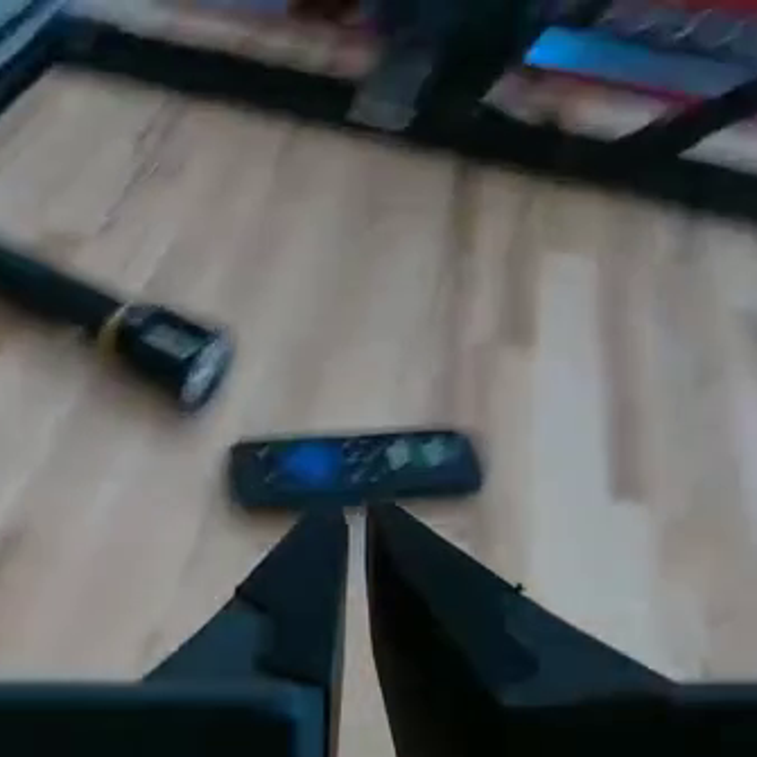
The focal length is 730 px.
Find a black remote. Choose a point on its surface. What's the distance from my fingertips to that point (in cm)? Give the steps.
Where the fingertips would meet: pixel (360, 540), depth: about 11.0 cm
Black remote: pixel (328, 471), depth: about 38.5 cm
Ahead = object depth - fingertip depth = 38.5 - 11.0 = 27.5 cm
Right of the fingertips: about 0.9 cm
Down from the fingertips: about 1.2 cm
Straight-line distance = sqrt(ahead^2 + right^2 + down^2) = sqrt(27.5^2 + 0.9^2 + 1.2^2) = 27.5 cm
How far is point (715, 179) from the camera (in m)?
0.653
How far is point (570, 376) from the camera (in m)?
0.490
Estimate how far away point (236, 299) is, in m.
0.505
